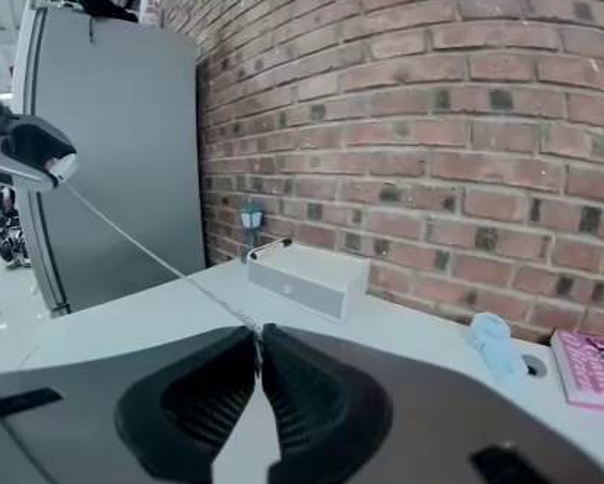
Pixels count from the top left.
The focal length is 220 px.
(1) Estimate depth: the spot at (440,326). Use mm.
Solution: Estimated at 395 millimeters.
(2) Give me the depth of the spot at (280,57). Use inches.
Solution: 18.1 inches from the camera.
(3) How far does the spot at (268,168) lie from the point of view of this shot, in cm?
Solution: Roughly 58.6 centimeters.
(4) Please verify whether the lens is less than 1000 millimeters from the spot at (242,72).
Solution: Yes
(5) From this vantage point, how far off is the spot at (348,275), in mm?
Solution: 429 millimeters.
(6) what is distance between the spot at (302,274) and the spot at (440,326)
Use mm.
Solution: Around 290 millimeters.
